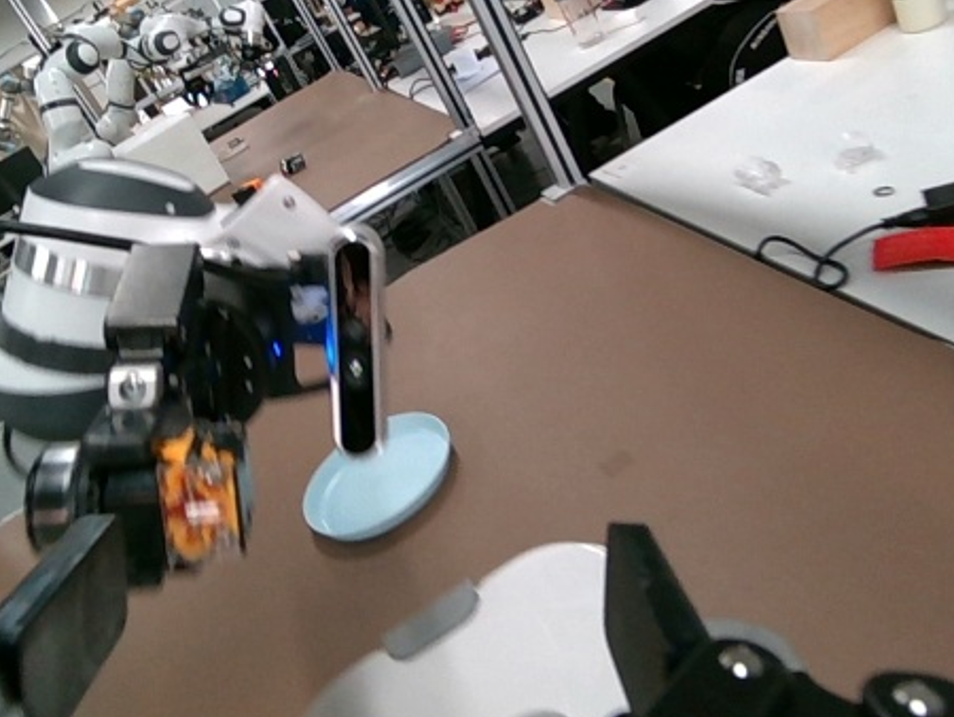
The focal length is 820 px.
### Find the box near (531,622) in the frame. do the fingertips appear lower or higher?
In the frame, the fingertips appear higher than the box near (531,622).

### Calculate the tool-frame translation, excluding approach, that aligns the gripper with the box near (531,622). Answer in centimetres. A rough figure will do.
Move 7 cm to the right and 20 cm down.

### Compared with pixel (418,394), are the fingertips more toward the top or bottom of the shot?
The fingertips are closer to the bottom edge than pixel (418,394).

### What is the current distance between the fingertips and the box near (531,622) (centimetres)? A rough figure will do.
I estimate 36 cm.

